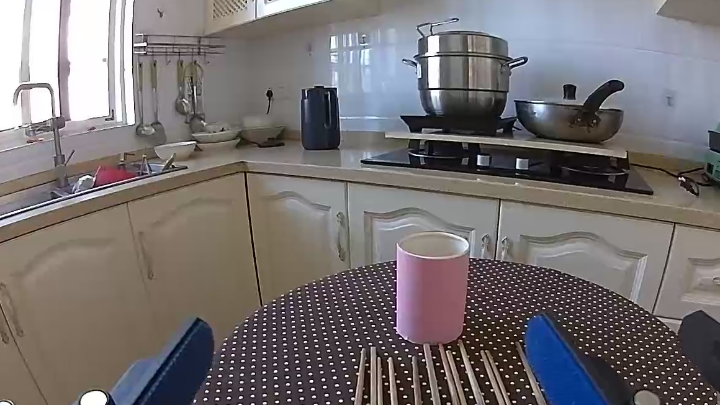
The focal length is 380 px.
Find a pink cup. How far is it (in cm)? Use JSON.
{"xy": [432, 261], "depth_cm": 38.5}
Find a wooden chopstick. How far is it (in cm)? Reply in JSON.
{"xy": [359, 387], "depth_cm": 34.4}
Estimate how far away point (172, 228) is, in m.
1.00
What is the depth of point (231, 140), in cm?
157.9
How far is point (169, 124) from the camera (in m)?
1.50
